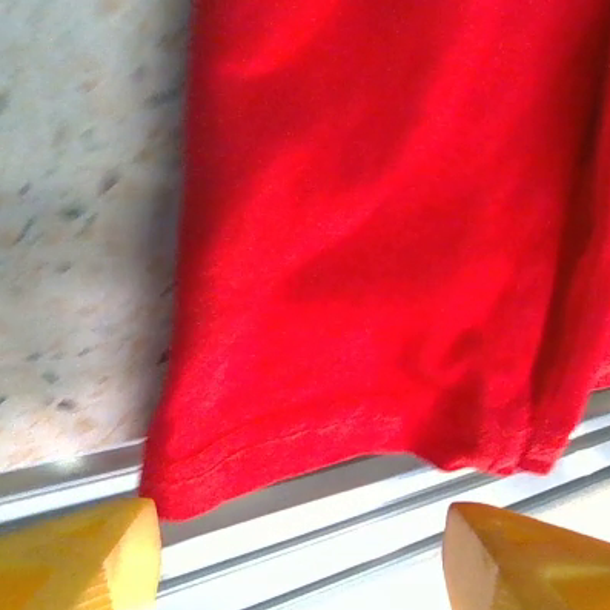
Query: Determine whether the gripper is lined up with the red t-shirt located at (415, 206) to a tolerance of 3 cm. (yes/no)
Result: no
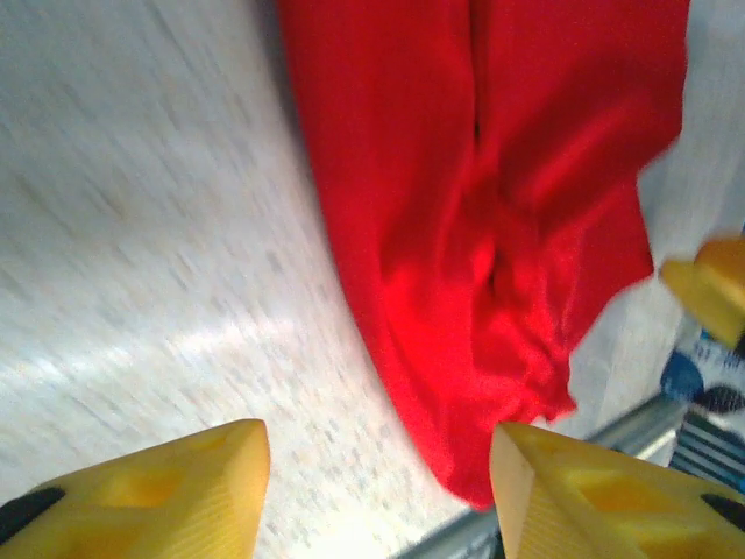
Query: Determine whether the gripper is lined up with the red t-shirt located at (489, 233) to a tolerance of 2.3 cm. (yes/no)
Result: no
